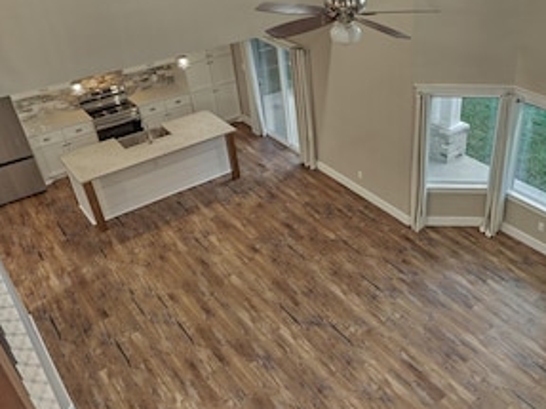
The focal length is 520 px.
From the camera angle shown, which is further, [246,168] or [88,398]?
[246,168]

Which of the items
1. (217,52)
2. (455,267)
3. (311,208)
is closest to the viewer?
(455,267)

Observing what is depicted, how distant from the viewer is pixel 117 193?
7.31m

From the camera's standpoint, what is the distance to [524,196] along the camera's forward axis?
5.64m

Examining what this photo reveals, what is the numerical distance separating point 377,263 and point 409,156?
1.31 metres

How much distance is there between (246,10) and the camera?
5832mm

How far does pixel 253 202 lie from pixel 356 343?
9.48 ft

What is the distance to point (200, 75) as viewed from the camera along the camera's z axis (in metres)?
9.07

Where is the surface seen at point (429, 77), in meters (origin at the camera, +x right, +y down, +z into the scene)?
(1.66, -1.36, 5.25)

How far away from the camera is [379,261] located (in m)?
5.99

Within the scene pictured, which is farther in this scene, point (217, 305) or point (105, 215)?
point (105, 215)

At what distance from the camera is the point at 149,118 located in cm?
903

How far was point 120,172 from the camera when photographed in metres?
7.18

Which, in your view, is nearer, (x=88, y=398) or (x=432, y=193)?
(x=88, y=398)

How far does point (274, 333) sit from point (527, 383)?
2.44 metres

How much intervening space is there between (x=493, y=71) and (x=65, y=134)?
20.6 ft

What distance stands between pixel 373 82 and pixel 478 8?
158 cm

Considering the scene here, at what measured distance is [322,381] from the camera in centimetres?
478

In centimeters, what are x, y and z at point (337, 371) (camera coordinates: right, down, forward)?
(63, 153, 484)

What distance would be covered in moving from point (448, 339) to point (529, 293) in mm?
1104

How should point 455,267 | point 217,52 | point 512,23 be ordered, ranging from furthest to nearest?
point 217,52
point 455,267
point 512,23

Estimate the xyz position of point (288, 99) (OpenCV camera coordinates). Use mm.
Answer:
(293, -1652, 8227)

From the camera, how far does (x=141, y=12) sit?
5.42 meters
